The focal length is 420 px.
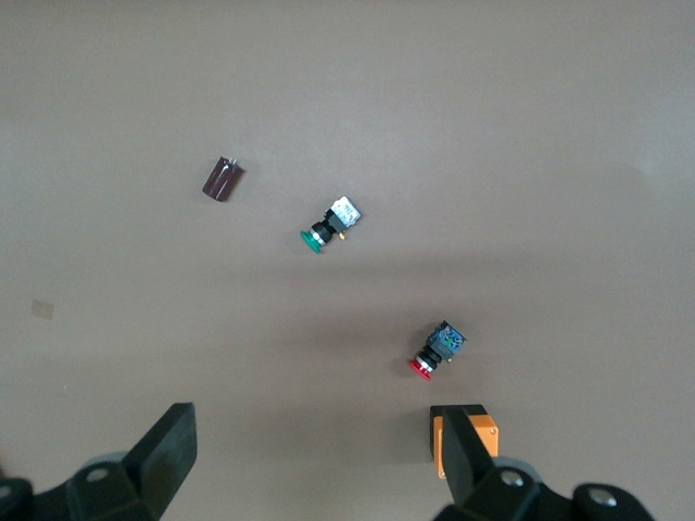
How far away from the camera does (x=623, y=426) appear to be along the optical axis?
59.7cm

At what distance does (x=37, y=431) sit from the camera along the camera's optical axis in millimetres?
610

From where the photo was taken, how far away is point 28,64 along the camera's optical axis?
0.54 metres

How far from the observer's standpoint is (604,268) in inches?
22.23

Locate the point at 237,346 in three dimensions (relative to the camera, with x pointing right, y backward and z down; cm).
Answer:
(-15.8, -58.7, 11.8)

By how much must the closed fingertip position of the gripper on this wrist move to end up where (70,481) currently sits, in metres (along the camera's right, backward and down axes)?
(-0.062, 0.055, -0.003)

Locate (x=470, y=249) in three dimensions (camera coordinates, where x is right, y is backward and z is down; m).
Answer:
(0.161, -0.563, -0.018)

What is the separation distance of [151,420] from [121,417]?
0.04 metres

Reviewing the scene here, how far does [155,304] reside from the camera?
22.81 inches

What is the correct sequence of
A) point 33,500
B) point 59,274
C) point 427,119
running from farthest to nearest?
point 59,274 → point 427,119 → point 33,500

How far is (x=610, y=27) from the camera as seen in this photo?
52.0cm

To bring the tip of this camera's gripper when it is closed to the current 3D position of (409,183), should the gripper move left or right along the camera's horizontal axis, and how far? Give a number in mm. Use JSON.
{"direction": "right", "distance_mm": 89}

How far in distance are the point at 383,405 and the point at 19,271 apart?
0.54 meters

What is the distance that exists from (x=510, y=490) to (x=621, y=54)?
24.04 inches

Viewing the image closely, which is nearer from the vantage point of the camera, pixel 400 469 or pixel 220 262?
pixel 220 262

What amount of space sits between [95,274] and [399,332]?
42.7cm

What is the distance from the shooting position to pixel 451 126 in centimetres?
53.9

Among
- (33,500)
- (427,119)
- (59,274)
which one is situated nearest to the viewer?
(33,500)

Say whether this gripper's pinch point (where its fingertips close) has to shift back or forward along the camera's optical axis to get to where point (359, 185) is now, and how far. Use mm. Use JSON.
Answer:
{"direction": "forward", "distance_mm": 388}

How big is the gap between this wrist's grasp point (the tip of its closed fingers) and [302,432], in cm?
48.3

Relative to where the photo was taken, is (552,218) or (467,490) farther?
(552,218)

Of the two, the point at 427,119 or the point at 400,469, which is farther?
the point at 400,469

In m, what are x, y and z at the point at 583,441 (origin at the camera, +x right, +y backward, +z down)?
(0.337, -0.602, 0.259)

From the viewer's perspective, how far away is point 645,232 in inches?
21.92

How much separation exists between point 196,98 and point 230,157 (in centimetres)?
8.7

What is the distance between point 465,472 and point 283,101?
0.51 m

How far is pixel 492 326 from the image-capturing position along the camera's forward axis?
578mm
